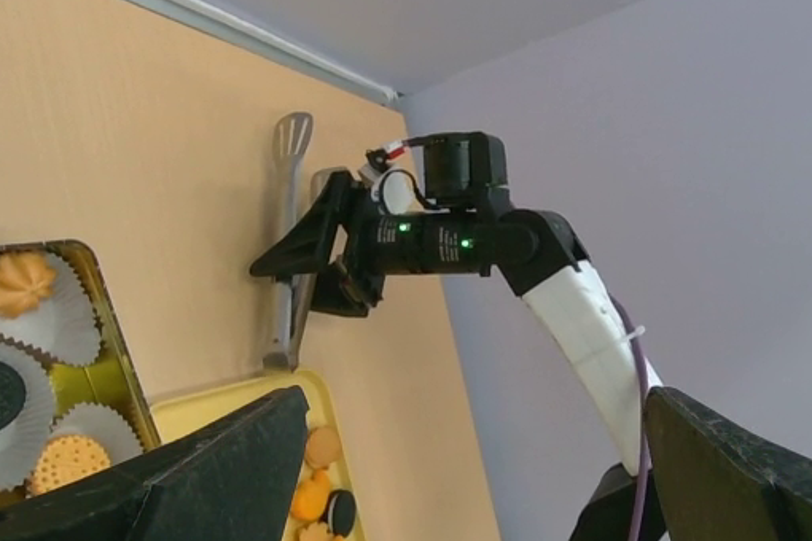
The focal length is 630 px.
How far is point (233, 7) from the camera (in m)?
0.624
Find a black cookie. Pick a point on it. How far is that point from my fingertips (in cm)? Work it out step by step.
Where the fingertips would meet: at (475, 396), depth ≈ 14.9 cm
Black cookie: at (5, 387), depth ≈ 35.5 cm
Forward = object depth - fingertip depth = 35.5 - 14.9 = 20.6 cm
Right of the fingertips ≈ -27.9 cm
Down from the fingertips ≈ 1.8 cm
Distance = √(forward² + right² + down²) = √(20.6² + (-27.9)² + 1.8²) = 34.7 cm
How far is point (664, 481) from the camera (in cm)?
13.4
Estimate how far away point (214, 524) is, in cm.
10.1
